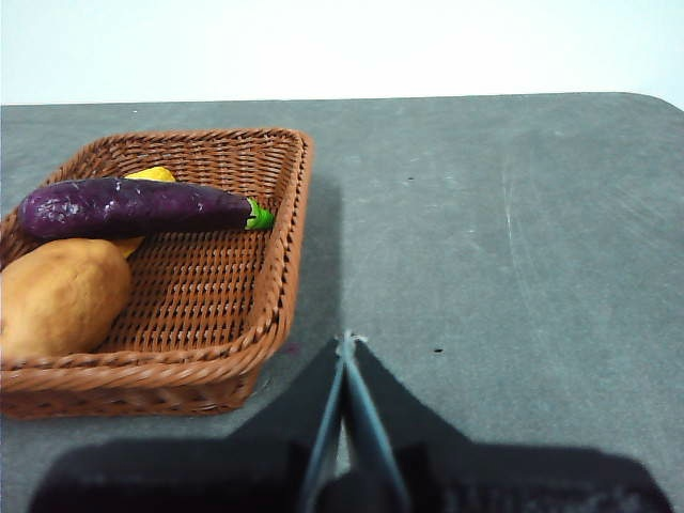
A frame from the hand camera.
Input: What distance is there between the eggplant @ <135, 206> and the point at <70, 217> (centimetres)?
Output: 4 cm.
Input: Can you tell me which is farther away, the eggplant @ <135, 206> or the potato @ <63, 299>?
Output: The eggplant.
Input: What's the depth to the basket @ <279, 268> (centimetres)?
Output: 26 cm.
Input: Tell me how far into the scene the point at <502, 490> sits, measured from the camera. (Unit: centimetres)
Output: 5 cm.
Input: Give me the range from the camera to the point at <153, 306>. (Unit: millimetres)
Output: 313 mm.
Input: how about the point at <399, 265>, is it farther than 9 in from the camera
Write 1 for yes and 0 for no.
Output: 1
